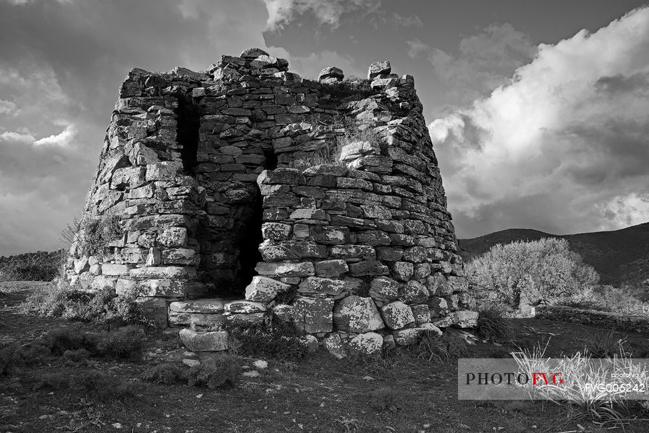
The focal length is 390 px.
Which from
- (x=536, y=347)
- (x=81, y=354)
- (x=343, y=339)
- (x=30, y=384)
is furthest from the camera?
(x=536, y=347)

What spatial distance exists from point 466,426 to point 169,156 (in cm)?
661

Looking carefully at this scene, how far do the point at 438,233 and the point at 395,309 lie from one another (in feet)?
7.39

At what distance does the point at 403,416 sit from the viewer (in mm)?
4273

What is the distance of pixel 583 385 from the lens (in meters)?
4.73

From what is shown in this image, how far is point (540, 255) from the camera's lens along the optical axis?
886 inches

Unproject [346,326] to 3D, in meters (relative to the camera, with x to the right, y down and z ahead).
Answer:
(0.33, 1.66, 5.92)

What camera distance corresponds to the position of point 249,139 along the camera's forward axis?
855 cm

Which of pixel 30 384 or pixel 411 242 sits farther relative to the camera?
pixel 411 242

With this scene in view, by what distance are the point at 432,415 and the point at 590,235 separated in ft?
153

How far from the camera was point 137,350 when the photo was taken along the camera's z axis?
5066mm

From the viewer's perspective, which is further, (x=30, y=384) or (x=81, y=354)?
(x=81, y=354)

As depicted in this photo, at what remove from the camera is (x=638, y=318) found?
32.5 feet

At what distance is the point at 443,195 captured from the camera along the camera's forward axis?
8.90m

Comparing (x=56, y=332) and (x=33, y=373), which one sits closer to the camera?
(x=33, y=373)

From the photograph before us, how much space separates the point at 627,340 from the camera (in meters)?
8.59

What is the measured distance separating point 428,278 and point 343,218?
1949 mm

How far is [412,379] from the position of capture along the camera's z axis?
17.9 ft

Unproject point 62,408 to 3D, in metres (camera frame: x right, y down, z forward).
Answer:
(-2.35, 1.73, 3.53)

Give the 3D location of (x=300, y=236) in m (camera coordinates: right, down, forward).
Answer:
(-0.38, 0.31, 6.23)

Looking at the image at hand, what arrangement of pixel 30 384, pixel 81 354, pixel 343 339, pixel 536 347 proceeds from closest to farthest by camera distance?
pixel 30 384
pixel 81 354
pixel 343 339
pixel 536 347

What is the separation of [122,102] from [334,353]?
6.60m

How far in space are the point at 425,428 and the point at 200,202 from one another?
16.9 ft
